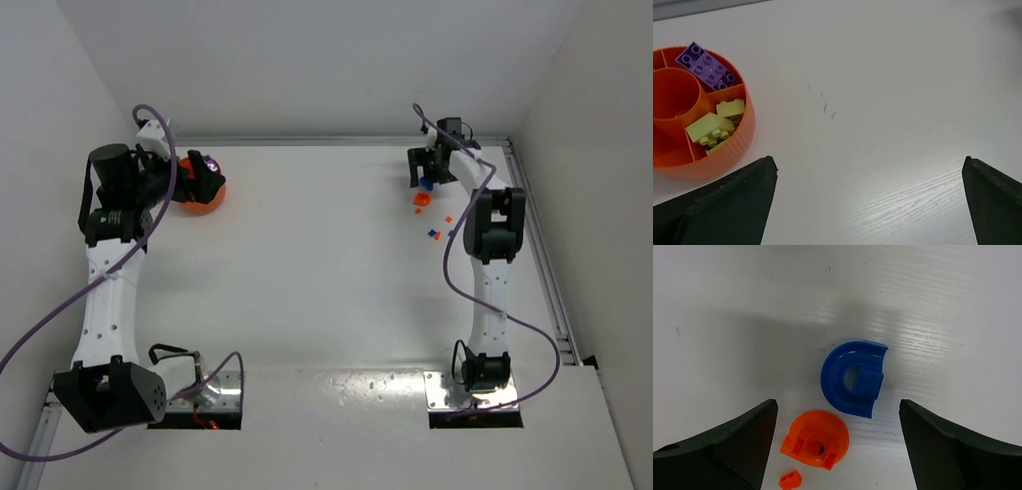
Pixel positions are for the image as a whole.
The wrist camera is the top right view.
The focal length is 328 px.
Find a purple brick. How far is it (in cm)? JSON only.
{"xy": [707, 66], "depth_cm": 38.0}
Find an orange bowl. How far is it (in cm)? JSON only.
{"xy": [663, 153], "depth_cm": 39.8}
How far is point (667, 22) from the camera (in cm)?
49.4
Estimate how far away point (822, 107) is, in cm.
49.3
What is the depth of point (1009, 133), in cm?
54.0
